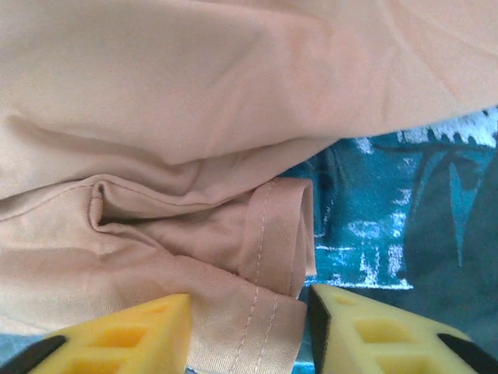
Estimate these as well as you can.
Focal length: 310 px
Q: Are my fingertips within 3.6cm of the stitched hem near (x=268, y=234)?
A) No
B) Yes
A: B
